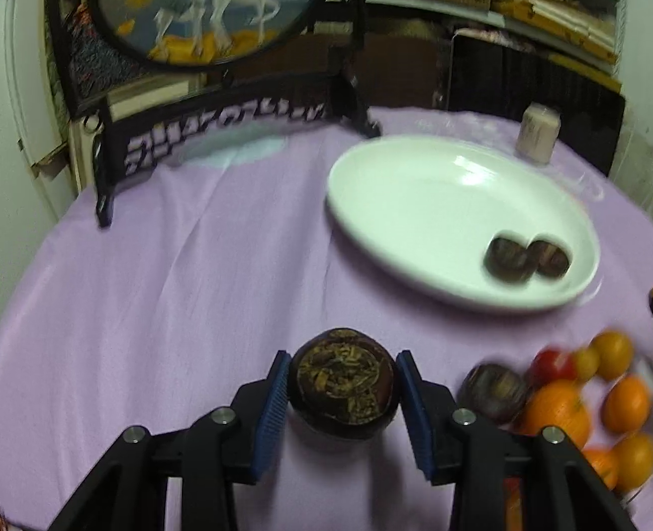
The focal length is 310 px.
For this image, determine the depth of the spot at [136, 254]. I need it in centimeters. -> The depth is 24.6cm.
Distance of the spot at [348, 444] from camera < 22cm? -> Yes
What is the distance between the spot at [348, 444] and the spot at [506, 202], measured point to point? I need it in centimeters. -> I get 28.8cm.
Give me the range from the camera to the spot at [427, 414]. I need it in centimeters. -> Looks like 7.6cm.
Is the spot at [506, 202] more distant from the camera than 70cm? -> No
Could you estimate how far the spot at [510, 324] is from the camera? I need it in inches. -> Roughly 7.3in.
